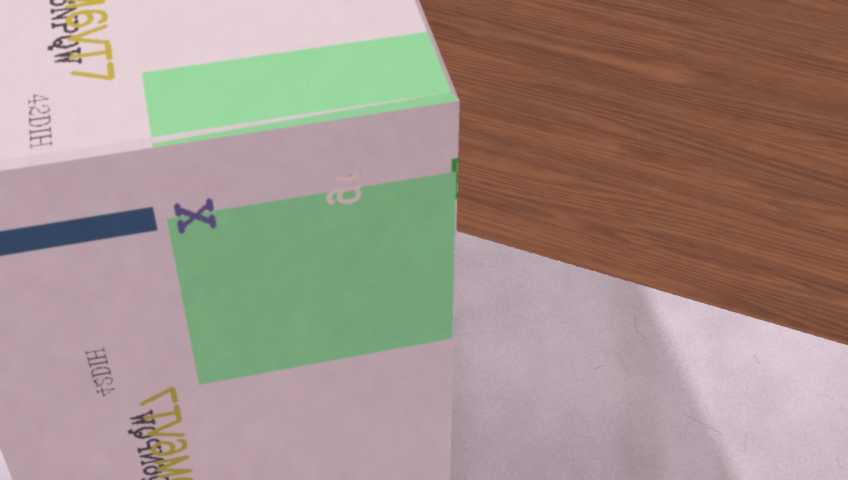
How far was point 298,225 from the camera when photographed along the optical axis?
157mm

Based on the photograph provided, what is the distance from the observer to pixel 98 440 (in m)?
0.176

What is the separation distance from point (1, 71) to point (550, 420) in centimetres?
23.1

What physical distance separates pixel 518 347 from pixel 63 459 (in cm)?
21.0

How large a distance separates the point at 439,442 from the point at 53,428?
5.6 centimetres

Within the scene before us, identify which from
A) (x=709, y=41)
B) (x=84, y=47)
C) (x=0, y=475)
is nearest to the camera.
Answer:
(x=84, y=47)

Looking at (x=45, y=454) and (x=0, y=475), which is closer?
(x=45, y=454)

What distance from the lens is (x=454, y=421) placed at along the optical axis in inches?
14.01

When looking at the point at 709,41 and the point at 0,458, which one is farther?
the point at 709,41

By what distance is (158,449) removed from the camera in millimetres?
181

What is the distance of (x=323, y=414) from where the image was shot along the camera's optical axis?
184mm

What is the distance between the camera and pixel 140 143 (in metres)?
0.143

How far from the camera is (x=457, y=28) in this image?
5.712ft

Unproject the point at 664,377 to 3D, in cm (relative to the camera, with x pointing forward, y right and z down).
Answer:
(36.6, 6.7, 3.8)

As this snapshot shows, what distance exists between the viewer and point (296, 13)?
0.160 metres

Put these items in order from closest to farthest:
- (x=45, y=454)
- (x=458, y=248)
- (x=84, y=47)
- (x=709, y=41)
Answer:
(x=84, y=47)
(x=45, y=454)
(x=458, y=248)
(x=709, y=41)

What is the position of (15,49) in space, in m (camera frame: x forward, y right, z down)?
(0.155, -0.048, -0.022)

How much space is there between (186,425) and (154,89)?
0.051 meters

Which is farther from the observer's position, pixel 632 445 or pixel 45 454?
pixel 632 445

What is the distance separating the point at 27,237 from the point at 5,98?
1.6 centimetres

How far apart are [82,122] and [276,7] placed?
2.9 cm

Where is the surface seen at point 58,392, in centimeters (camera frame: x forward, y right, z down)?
(16.8, -4.7, 1.9)

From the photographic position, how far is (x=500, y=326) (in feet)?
1.245
